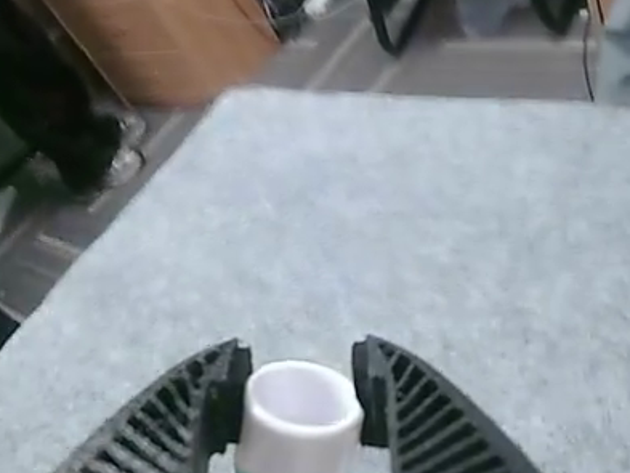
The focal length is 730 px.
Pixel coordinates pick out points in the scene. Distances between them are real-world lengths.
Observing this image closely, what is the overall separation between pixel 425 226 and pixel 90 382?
26.7 centimetres

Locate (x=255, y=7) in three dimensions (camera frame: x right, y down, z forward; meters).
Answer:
(-0.163, -0.632, 2.013)

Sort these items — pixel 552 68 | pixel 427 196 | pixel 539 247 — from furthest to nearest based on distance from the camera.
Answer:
pixel 552 68
pixel 427 196
pixel 539 247

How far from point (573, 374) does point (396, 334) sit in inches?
4.21

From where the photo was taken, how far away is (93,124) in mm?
2029

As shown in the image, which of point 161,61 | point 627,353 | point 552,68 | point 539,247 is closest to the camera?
point 627,353

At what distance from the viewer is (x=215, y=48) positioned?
1.977 m

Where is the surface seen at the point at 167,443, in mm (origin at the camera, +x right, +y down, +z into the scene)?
(-20, 28, 100)

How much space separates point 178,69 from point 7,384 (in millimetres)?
1556

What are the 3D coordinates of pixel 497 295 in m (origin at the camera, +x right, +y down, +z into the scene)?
(0.108, 0.035, 0.426)

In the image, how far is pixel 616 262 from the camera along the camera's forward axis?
407mm

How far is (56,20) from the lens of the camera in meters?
2.114

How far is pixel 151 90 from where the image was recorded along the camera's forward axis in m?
2.175

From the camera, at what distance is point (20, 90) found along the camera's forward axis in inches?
75.68

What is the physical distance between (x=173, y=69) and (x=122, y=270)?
5.003 ft

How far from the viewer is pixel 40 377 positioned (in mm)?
563

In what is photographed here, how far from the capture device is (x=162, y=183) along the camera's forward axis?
659 millimetres

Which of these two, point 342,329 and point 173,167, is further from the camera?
point 173,167

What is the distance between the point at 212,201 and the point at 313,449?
0.503 metres

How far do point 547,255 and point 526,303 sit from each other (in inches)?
1.38

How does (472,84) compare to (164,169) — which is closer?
(164,169)

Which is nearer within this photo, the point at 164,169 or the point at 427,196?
the point at 427,196

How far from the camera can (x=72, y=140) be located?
199.8cm
